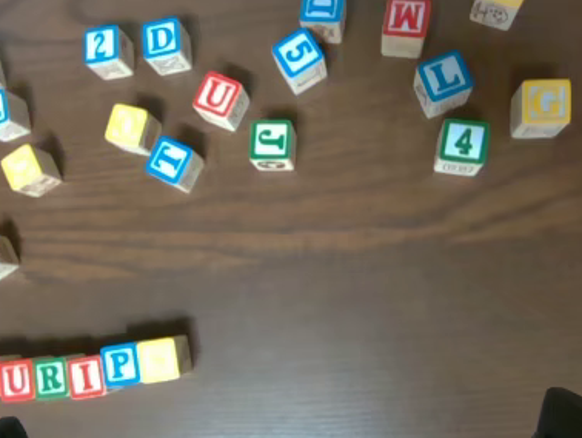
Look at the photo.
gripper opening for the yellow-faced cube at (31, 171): 3.8 cm
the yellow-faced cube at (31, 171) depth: 40.7 cm
